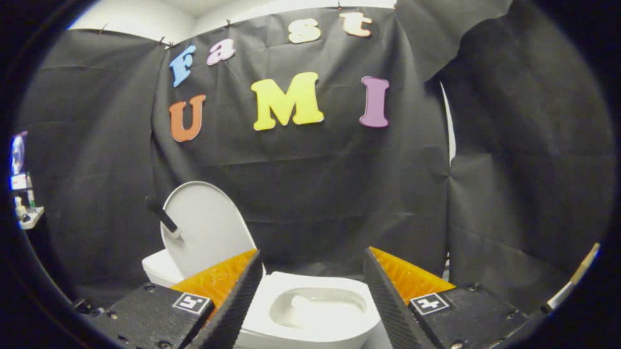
Input: How far do you reckon the spot at pixel [339, 55] is from the spot at pixel [369, 88]? Measure in cm. A rough figure will do. Leave out the unit.
Output: 30
Input: How far are the spot at pixel [449, 190] and the spot at pixel [375, 46] from each other? Measure in cm. A rough figure will do. Leave out the unit.
Output: 104
Input: what is distance of the spot at pixel [369, 88] to the camera
Measure in cm. A rough figure will do. Leave out the unit.
Output: 100
Input: how about the spot at pixel [449, 190], is it farther than 200 centimeters from the camera
Output: No.
